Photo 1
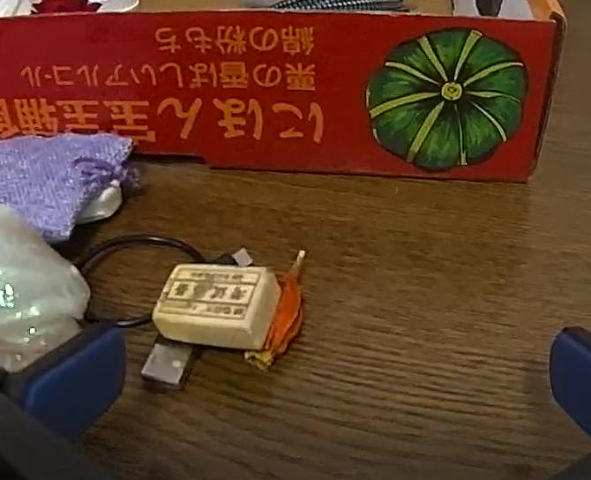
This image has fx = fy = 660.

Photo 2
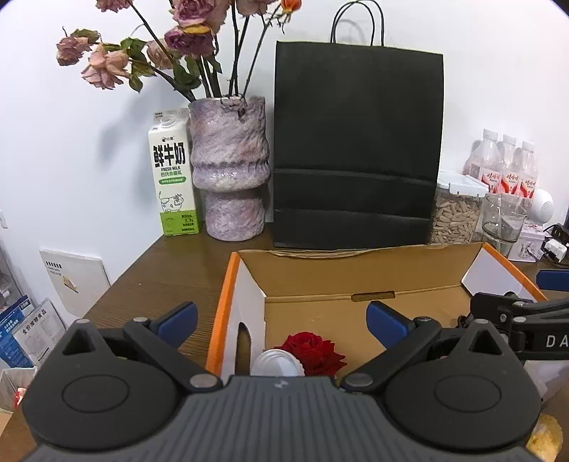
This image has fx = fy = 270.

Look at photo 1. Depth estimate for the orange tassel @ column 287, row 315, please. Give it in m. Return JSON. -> {"answer_m": 0.191}
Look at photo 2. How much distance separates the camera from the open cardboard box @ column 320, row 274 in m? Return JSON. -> {"answer_m": 0.296}
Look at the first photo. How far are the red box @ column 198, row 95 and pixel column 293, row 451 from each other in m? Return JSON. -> {"answer_m": 0.139}
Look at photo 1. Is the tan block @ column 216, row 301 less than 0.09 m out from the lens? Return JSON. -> {"answer": false}
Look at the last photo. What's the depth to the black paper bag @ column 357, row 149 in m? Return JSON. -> {"answer_m": 0.360}
